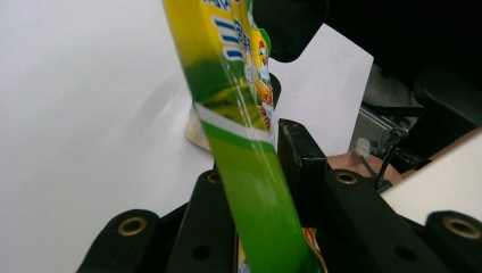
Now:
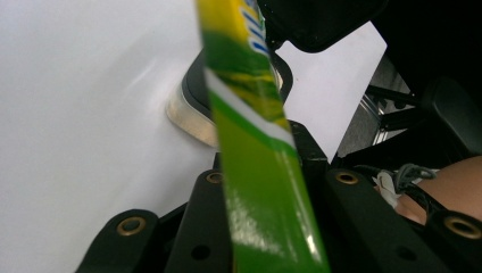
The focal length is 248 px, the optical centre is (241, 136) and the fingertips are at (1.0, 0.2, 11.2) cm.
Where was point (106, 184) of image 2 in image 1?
[142, 199]
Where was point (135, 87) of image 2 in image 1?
[160, 119]
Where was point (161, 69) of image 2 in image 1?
[178, 105]
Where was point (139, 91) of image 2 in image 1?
[163, 122]
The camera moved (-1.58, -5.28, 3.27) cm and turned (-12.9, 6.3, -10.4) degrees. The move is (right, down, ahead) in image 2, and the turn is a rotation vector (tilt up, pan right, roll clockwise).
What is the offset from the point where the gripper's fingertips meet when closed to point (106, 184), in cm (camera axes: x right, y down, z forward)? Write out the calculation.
Same point in image 1: (142, 199)
Lens distortion: small
Corrected for the turn = (142, 199) rotated by (12.9, -6.3, 10.4) degrees = (107, 122)
Shift in y = 122 − 184 = -62 px
Pixels from centre = 122 − 136 = -14 px
Depth = (focal length × move down − pixels from centre × move ahead) ÷ shift = (248 × (-5.28) − (-14) × 3.27) ÷ (-62) = (-1309.44 − (-45.78)) ÷ (-62) = -1263.66 ÷ (-62) = 20.4 cm
Right of the camera = (x − centre x) × depth ÷ focal length = (106 − 241) × 20.4 ÷ 248 = -11.1 cm
Down from the camera = (y − centre y) × depth ÷ focal length = (184 − 136) × 20.4 ÷ 248 = 3.9 cm
From the fingertips = (right, down, depth) − fingertips = (-11.1, 3.9, 20.4) − (1.0, 0.2, 11.2) = (-12.1, 3.7, 9.2) cm
If I closed now, would that point be between the fingertips? no
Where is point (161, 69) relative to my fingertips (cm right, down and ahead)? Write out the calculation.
Same point in image 1: (178, 105)
Lens distortion: small
Corrected for the turn = (178, 105) rotated by (12.9, -6.3, 10.4) degrees = (156, 29)
Shift in y = 29 − 69 = -40 px
Pixels from centre = 29 − 136 = -107 px
Depth = (focal length × move down − pixels from centre × move ahead) ÷ shift = (248 × (-5.28) − (-107) × 3.27) ÷ (-40) = (-1309.44 − (-349.89)) ÷ (-40) = -959.55 ÷ (-40) = 24.0 cm
Right of the camera = (x − centre x) × depth ÷ focal length = (161 − 241) × 24.0 ÷ 248 = -7.7 cm
Down from the camera = (y − centre y) × depth ÷ focal length = (69 − 136) × 24.0 ÷ 248 = -6.5 cm
From the fingertips = (right, down, depth) − fingertips = (-7.7, -6.5, 24.0) − (1.0, 0.2, 11.2) = (-8.7, -6.7, 12.8) cm
If I closed now, would that point be between the fingertips? no
